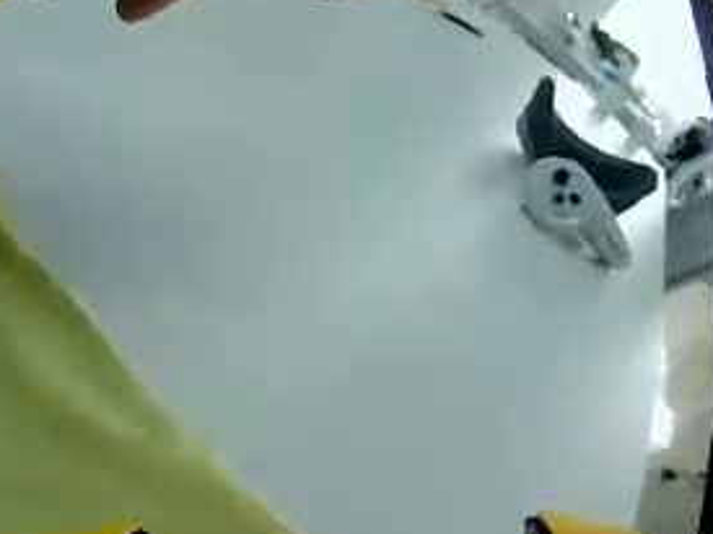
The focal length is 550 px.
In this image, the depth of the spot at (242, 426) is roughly seven inches.
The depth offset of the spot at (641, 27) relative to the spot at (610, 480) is one hundred fifty-six inches.
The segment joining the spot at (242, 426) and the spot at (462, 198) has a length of eleven inches.
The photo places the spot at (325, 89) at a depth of sixteen inches.
